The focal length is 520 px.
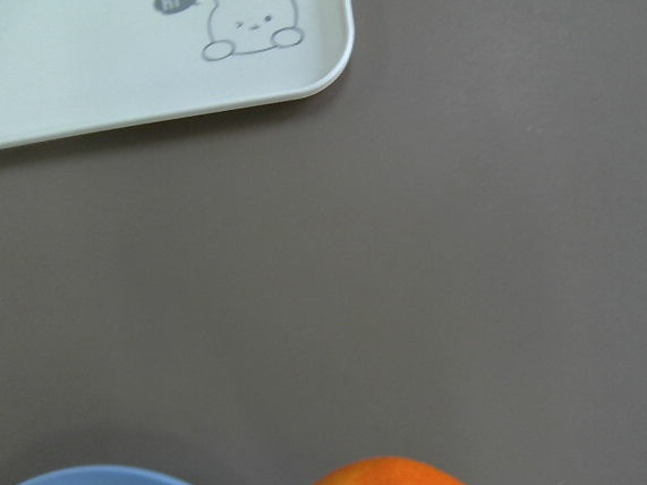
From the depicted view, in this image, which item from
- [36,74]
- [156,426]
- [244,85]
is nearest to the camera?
[156,426]

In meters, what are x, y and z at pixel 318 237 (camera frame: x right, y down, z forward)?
(-0.002, -0.003, 0.280)

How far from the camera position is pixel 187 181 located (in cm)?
30.0

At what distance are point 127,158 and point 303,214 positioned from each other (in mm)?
112

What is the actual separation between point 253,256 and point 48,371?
133 mm

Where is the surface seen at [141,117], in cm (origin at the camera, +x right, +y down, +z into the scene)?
(-10.3, -7.1, 30.1)

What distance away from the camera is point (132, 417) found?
283 mm

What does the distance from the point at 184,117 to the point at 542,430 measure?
0.252 m

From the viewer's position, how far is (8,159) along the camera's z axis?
1.064 feet

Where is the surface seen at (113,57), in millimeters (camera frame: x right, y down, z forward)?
(-126, -112, 320)

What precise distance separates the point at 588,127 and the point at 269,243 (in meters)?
0.176

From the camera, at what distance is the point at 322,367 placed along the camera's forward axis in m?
0.268

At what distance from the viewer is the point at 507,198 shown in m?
0.265

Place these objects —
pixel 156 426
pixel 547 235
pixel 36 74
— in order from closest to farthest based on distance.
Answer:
pixel 547 235
pixel 156 426
pixel 36 74

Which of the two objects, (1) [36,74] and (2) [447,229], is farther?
(1) [36,74]

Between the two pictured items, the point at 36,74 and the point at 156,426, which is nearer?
the point at 156,426

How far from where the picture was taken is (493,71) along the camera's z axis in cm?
27.7

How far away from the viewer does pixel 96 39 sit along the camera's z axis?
1.066ft

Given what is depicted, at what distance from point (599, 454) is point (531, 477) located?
33 mm

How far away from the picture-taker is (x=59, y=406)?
292 mm

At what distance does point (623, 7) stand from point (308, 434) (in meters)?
0.275

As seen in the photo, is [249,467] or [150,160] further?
[150,160]

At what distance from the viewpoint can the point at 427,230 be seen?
0.885 feet
